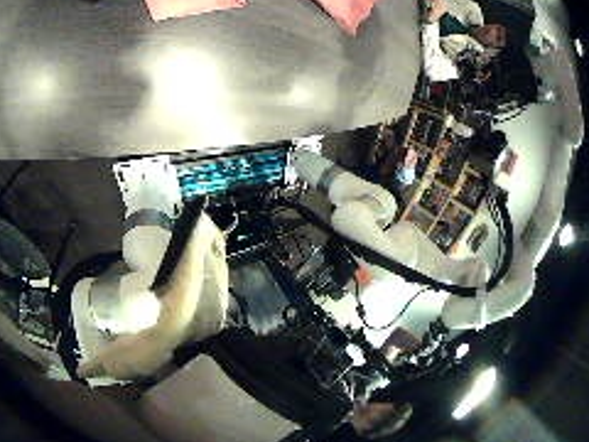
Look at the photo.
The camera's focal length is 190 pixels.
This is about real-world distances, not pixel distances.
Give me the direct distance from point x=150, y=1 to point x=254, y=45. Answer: 18.3 centimeters
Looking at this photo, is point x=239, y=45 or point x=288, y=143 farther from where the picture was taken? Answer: point x=288, y=143
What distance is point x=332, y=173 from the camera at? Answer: 48.5 centimeters
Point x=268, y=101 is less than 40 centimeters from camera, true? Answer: yes
